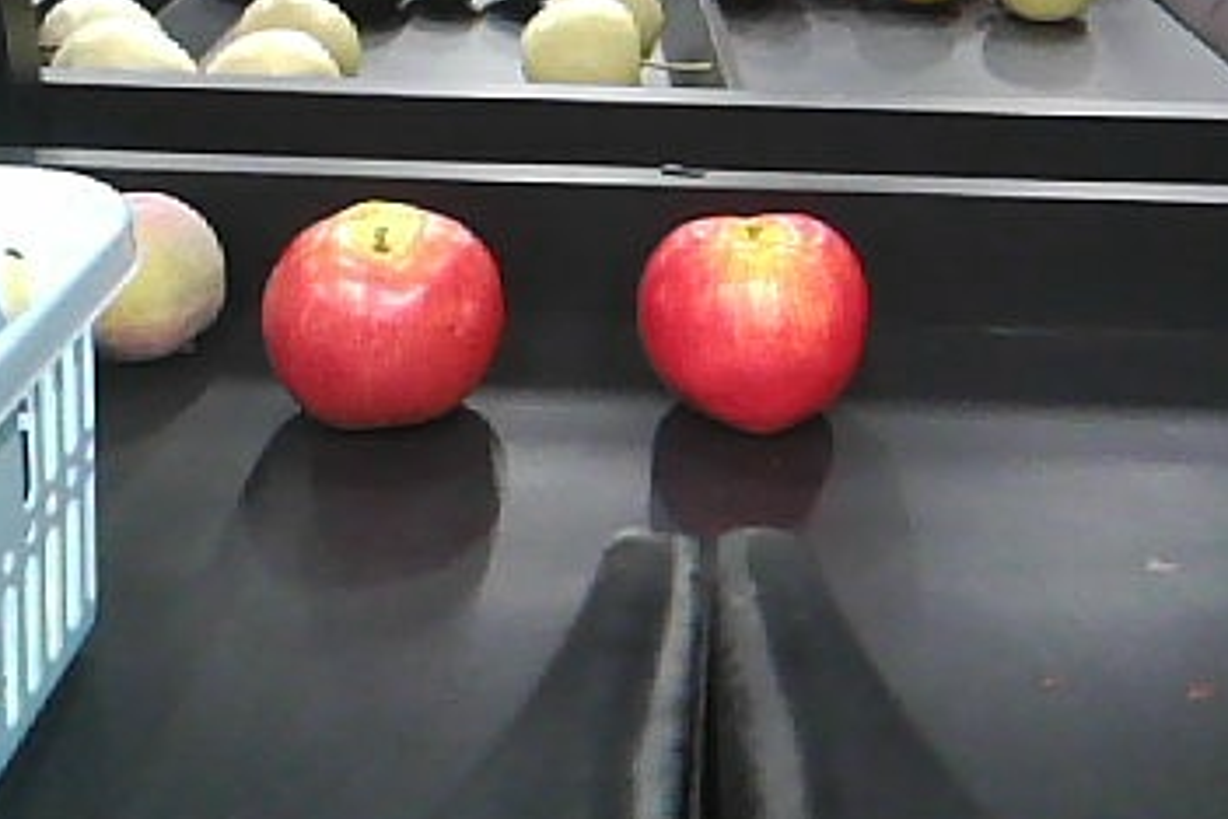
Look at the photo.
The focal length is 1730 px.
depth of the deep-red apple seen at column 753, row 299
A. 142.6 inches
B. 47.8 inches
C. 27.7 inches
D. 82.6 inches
C.
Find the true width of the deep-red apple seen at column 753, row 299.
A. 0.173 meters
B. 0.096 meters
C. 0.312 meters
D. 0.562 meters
B.
